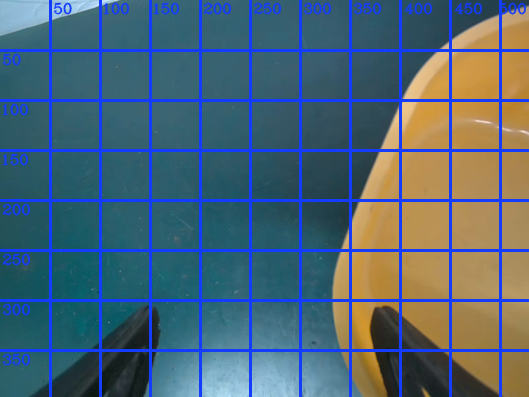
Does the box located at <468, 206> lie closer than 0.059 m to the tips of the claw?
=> Nope
